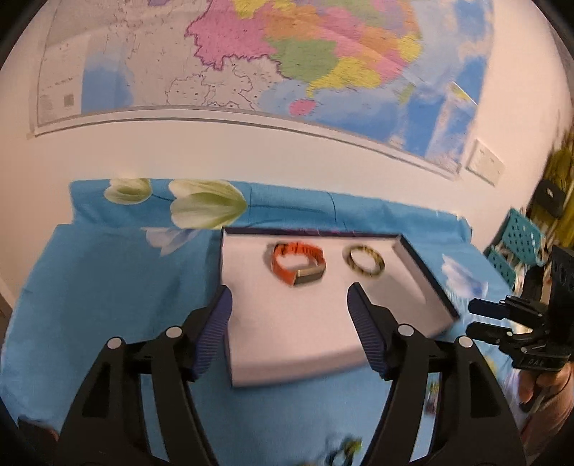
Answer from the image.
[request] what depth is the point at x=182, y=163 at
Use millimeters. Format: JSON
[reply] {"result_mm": 294}
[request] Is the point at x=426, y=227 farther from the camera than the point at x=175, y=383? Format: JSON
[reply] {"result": true}
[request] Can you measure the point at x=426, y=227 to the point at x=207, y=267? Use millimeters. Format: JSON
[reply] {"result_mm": 479}
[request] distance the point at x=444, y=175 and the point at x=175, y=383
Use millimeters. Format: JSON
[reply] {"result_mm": 570}
